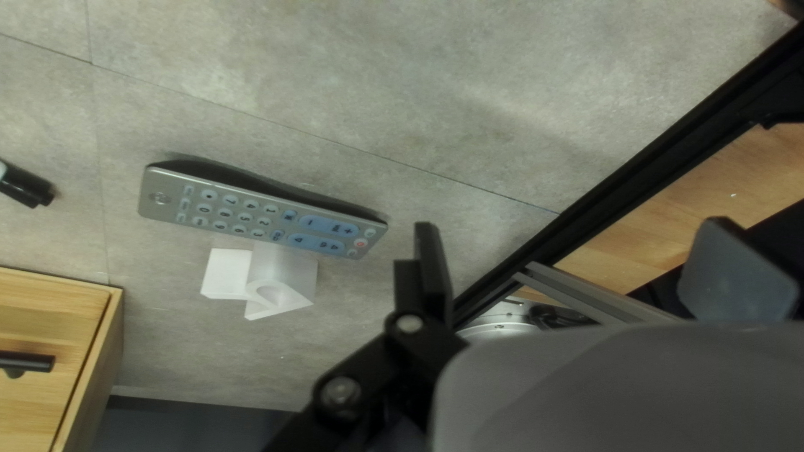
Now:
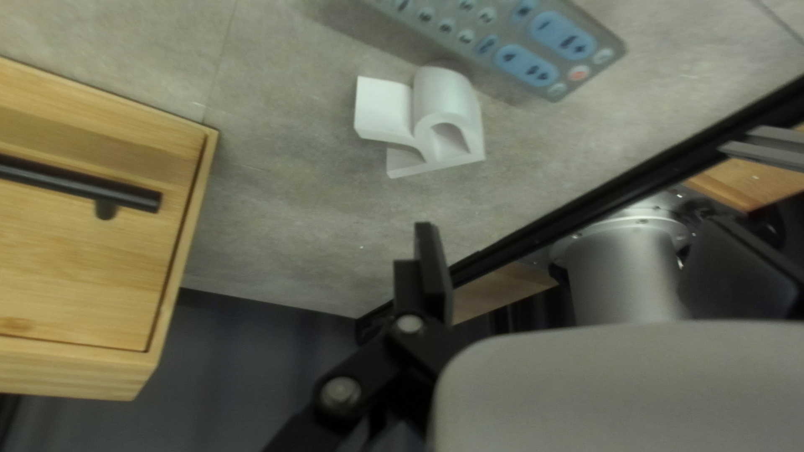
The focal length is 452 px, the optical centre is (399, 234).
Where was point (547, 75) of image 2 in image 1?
[337, 246]
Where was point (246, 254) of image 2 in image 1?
[186, 369]
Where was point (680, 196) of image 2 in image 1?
[522, 305]
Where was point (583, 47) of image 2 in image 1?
[350, 230]
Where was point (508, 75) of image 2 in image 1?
[307, 248]
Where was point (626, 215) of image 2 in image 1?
[484, 322]
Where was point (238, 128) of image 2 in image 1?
[138, 285]
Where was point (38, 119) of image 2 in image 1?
out of view
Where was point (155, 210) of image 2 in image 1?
[49, 370]
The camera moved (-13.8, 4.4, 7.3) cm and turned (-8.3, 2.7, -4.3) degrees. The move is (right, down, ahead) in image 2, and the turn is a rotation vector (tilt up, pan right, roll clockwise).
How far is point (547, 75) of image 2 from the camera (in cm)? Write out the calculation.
Same point in image 1: (337, 246)
Lens distortion: small
Corrected for the turn = (337, 246) rotated by (8.3, -2.7, 4.3) degrees = (316, 175)
Shift in x = 316 - 547 = -231 px
Pixels from centre = 316 - 399 = -83 px
Depth = (focal length * move right - pixels from centre * move ahead) / shift = (452 * (-13.8) - (-83) * 7.3) / (-231) = (-6237.6 - (-605.9)) / (-231) = -5631.7 / (-231) = 24.4 cm
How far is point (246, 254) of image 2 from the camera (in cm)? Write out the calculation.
Same point in image 1: (186, 369)
Lens distortion: small
Corrected for the turn = (186, 369) rotated by (8.3, -2.7, 4.3) degrees = (159, 286)
Shift in x = 159 - 246 = -87 px
Pixels from centre = 159 - 399 = -240 px
Depth = (focal length * move right - pixels from centre * move ahead) / shift = (452 * (-13.8) - (-240) * 7.3) / (-87) = (-6237.6 - (-1752)) / (-87) = -4485.6 / (-87) = 51.6 cm
